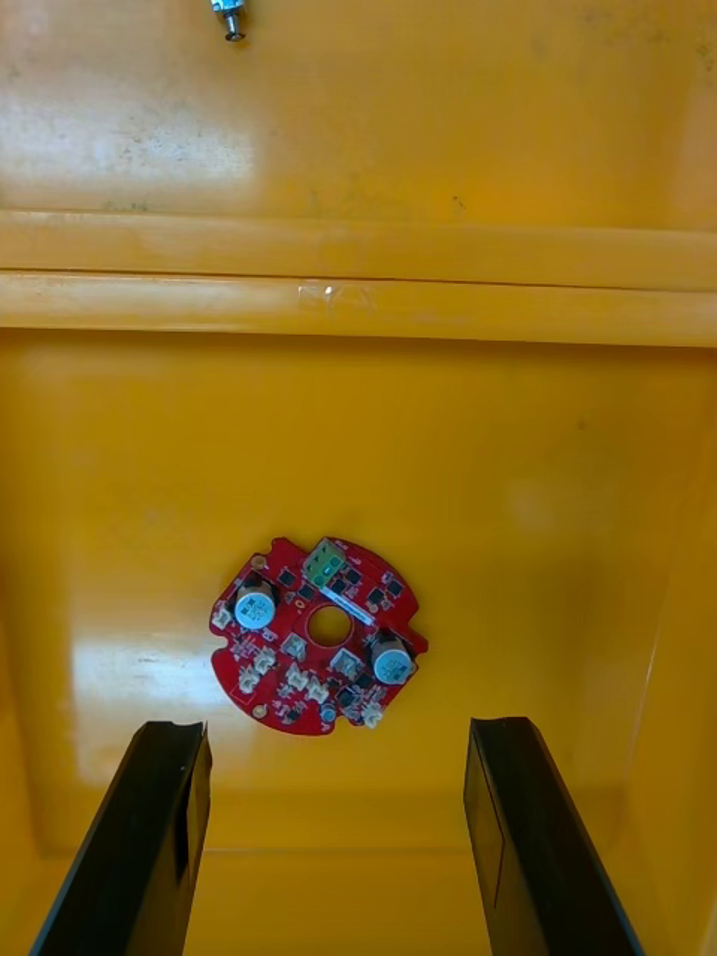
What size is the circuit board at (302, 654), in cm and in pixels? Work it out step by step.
Real size ≈ 9.0 cm
Edge pixels: (255, 719), (375, 555)
Size in pixels = √((375 − 255)² + (719 − 555)²) = 203 px
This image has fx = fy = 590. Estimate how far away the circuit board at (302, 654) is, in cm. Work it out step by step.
Distance = focal length × real size ÷ size in pixels = 590 × 9.0 ÷ 203 = 26.2 cm
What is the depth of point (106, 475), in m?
0.239
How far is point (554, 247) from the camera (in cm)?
15.7
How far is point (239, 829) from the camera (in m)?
0.298
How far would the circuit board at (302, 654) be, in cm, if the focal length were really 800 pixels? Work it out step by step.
Distance = focal length × real size ÷ size in pixels = 800 × 9.0 ÷ 203 = 35.5 cm
